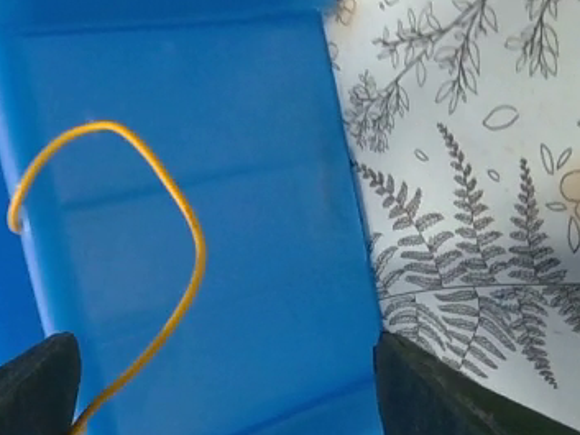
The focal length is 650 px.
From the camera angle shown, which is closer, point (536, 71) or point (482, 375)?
point (536, 71)

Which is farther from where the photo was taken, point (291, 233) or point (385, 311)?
point (385, 311)

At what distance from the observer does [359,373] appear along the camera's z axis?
21.5 cm

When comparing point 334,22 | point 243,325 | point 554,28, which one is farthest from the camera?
point 334,22

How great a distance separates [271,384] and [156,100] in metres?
0.09

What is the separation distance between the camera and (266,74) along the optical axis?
20.3cm

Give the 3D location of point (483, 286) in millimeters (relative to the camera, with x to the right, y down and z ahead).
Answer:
(55, 20, 189)

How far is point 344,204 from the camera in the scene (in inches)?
8.58

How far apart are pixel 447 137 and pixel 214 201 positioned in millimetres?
69

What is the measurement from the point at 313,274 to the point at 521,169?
0.07 m

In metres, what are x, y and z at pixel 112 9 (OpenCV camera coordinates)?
(-0.046, -0.054, 0.167)

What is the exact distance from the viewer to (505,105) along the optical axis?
172mm

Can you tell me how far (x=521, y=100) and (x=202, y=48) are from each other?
0.09 m

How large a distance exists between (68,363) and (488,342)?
12.1 centimetres

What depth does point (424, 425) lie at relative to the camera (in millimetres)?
111

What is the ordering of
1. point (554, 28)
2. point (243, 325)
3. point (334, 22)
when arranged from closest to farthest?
point (554, 28), point (243, 325), point (334, 22)

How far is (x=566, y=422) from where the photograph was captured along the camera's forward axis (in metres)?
0.17

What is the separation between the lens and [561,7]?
0.16 metres

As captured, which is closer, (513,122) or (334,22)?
(513,122)

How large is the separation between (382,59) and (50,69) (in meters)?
0.10

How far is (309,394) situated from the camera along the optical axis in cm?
20.1

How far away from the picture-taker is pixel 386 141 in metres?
0.21

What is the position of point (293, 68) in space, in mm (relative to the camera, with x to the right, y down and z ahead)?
(1, -47, 210)
